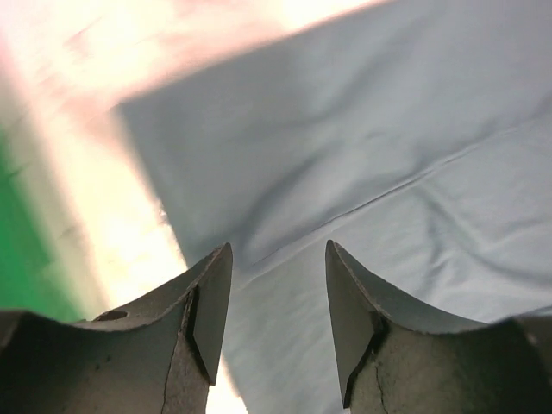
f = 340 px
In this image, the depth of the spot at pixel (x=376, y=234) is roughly 0.294 m.
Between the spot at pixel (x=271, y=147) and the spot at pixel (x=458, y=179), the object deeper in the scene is the spot at pixel (x=458, y=179).
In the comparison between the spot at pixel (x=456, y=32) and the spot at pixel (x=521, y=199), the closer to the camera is the spot at pixel (x=456, y=32).
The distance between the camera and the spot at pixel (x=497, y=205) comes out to 0.319 m.
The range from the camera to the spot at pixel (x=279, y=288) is 0.284 m.
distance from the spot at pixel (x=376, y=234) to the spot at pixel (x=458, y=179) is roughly 0.091 m
